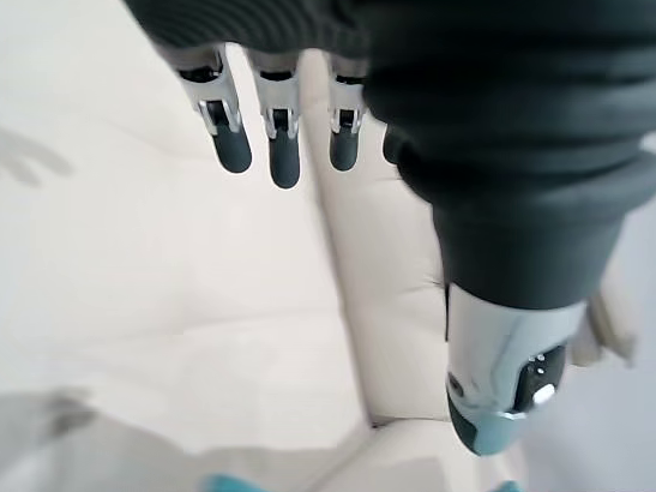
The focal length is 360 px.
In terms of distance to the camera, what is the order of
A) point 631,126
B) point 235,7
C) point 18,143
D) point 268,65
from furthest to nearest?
point 18,143 > point 268,65 > point 235,7 > point 631,126

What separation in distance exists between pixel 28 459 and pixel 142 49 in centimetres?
34.9

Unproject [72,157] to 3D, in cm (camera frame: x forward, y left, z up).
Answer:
(28.0, 18.9, 6.5)

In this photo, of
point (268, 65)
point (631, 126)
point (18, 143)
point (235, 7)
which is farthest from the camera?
point (18, 143)

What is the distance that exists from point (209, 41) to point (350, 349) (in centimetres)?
59.5

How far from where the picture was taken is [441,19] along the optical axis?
0.047 metres

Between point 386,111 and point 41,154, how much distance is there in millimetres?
293

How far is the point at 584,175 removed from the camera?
0.050 meters

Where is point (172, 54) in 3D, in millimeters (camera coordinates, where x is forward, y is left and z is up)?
(92, 39, 47)

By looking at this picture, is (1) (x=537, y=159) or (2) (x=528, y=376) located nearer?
(1) (x=537, y=159)

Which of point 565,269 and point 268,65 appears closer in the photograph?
point 565,269

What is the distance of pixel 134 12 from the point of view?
72 mm

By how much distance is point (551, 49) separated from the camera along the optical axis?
43 mm

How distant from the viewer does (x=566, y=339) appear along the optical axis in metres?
0.065

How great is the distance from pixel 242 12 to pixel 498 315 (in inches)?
2.79

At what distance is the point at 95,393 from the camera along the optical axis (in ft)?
0.799

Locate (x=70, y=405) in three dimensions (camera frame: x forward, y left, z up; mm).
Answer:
(228, 157, -97)

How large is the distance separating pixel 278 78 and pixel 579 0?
0.351ft

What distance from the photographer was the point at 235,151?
165 millimetres

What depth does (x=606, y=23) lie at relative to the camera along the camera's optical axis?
4.0cm

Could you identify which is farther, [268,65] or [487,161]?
[268,65]

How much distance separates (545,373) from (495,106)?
0.171ft

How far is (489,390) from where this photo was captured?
2.85 inches
